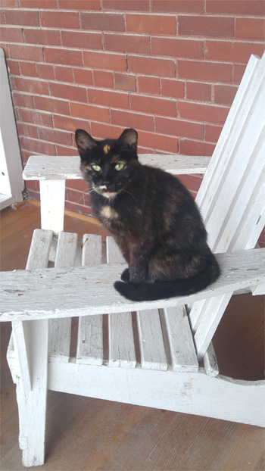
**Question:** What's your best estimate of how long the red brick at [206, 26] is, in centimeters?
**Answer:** About 16.8 centimeters

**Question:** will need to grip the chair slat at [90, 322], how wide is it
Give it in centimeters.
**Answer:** About 5.4 centimeters

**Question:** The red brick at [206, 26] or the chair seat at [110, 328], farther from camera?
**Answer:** The red brick

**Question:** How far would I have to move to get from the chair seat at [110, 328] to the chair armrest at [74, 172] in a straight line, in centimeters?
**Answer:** About 45.9 centimeters

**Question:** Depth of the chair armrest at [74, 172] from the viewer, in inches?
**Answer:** About 74.7 inches

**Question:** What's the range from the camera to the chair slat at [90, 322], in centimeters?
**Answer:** About 174.4 centimeters

